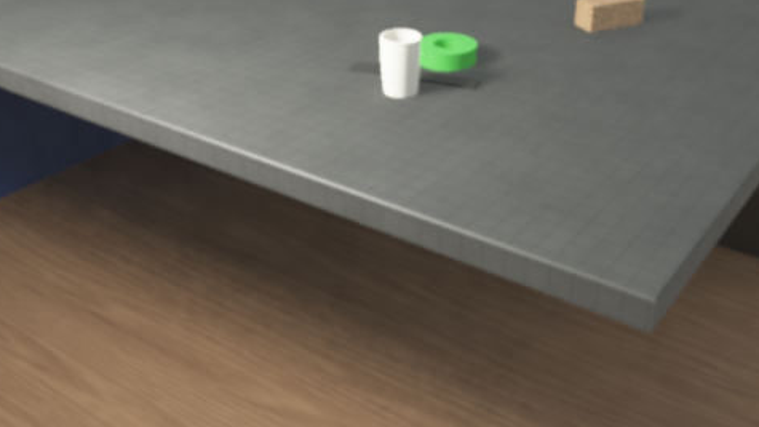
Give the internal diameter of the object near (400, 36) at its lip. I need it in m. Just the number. 0.037
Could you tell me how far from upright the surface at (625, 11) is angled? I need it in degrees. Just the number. 0
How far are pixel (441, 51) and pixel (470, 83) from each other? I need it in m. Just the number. 0.060
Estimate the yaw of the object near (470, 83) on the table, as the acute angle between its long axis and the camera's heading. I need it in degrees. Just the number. 66
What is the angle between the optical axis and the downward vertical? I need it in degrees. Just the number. 59
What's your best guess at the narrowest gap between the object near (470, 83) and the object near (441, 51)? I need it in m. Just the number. 0.017
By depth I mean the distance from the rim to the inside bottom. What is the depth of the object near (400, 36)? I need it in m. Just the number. 0.054
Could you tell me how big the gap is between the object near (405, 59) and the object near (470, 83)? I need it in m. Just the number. 0.013
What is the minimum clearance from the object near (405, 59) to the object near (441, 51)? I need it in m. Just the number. 0.049
